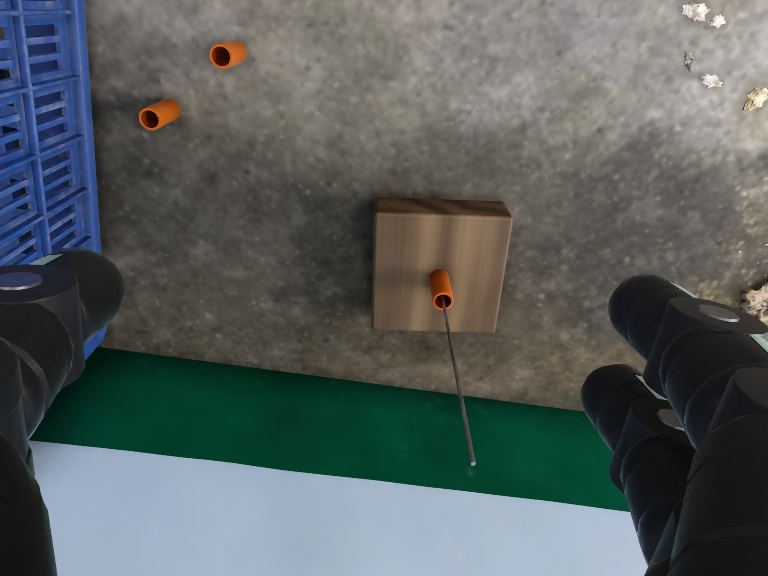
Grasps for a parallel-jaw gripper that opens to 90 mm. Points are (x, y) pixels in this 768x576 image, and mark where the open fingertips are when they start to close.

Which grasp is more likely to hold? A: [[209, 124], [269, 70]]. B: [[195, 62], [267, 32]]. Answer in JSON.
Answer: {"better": "B", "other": "slips"}

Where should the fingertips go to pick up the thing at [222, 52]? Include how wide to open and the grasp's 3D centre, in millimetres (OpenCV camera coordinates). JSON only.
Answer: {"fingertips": [[223, 24], [243, 79]], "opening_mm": 38, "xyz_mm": [-110, -172, 378]}

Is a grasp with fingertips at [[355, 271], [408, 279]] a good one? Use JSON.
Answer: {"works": false, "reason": "finger_hits_object"}

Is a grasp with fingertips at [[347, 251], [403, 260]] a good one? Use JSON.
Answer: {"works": false, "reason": "finger_hits_object"}

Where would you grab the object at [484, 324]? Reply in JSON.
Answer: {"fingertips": [[441, 418], [487, 420]]}

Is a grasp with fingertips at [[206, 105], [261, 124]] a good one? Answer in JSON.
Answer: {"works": false, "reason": "misses"}

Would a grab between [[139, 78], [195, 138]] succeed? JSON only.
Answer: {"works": true}

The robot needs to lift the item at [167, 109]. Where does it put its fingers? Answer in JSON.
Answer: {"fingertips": [[151, 86], [180, 134]]}

